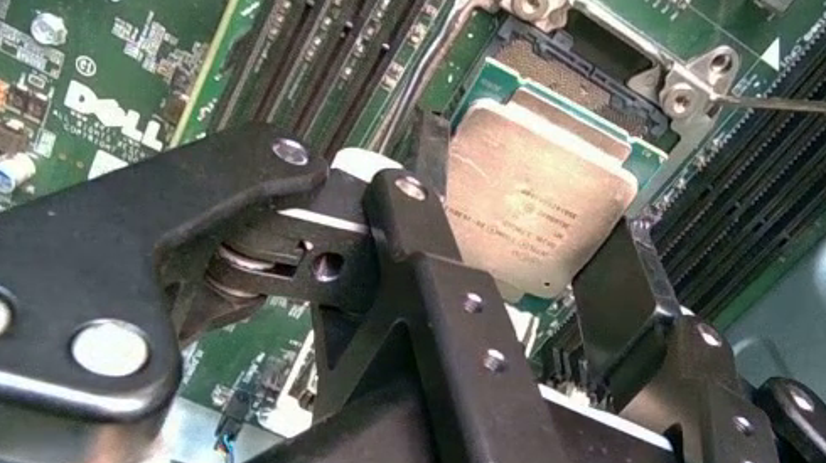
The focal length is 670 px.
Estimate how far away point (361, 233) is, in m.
0.10
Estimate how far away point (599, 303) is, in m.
0.14
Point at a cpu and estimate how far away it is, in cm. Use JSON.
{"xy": [547, 223], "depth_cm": 14.3}
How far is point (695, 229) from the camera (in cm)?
19.4
